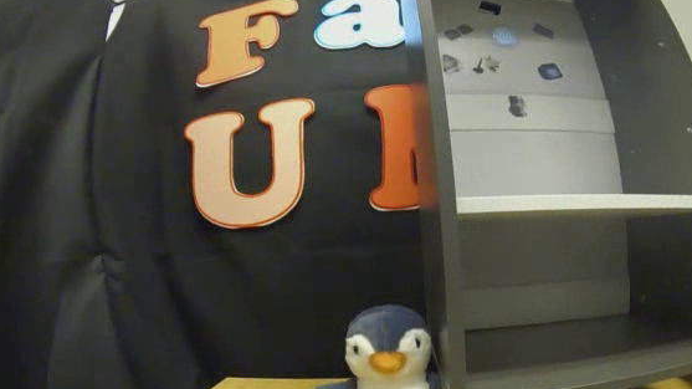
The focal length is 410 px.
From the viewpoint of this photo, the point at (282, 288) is eighty centimetres away.
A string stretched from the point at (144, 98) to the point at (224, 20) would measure thirty-two centimetres.
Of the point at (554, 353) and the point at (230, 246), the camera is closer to the point at (554, 353).
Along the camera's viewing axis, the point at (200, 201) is eighty-seven centimetres out.
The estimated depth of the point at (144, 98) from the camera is ninety-four centimetres.
